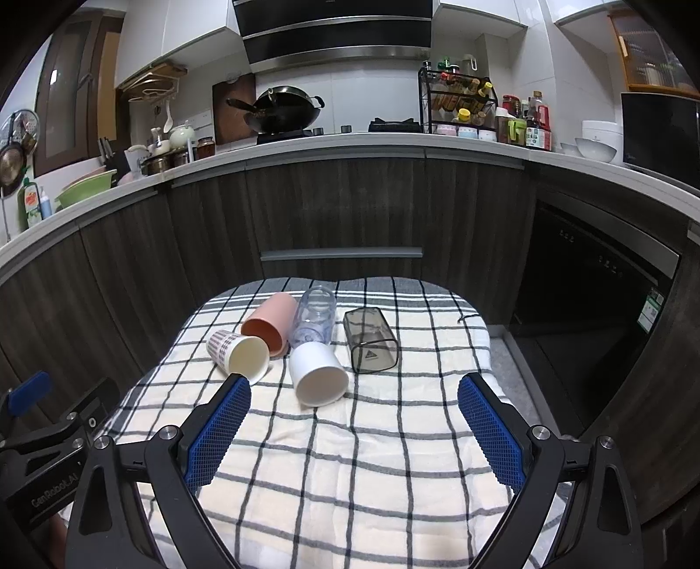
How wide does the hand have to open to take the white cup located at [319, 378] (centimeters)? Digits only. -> 6.2
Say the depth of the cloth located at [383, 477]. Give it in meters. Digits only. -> 0.237
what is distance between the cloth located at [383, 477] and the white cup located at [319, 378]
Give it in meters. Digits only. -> 0.135
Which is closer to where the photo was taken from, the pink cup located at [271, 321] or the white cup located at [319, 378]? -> white cup
